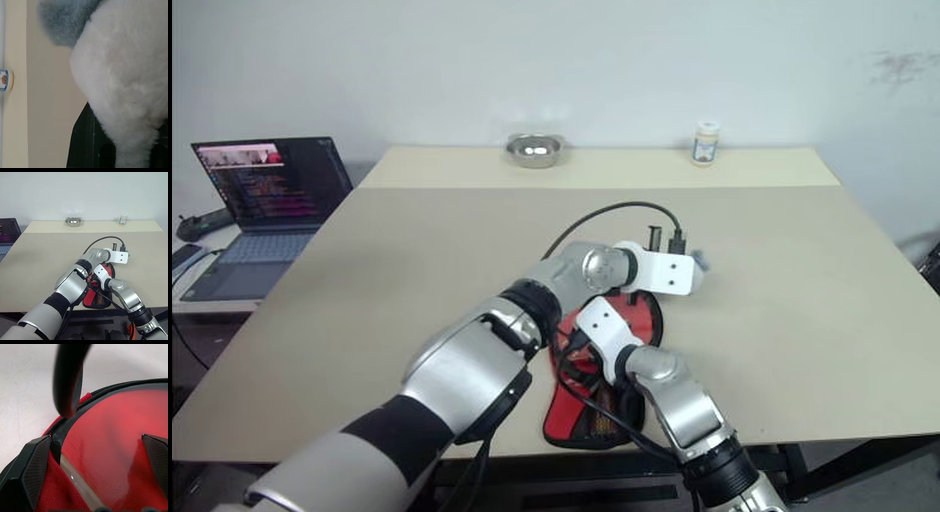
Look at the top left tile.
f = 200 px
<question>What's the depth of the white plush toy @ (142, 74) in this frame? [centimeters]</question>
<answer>Around 5.6 cm.</answer>
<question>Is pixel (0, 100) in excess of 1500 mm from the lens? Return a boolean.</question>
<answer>false</answer>
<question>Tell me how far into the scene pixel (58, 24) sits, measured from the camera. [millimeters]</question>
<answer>72 mm.</answer>
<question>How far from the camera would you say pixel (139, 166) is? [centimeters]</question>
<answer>Around 6.0 cm.</answer>
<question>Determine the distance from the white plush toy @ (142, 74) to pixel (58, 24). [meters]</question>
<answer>Looks like 0.036 m.</answer>
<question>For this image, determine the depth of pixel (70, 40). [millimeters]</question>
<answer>Close to 72 mm.</answer>
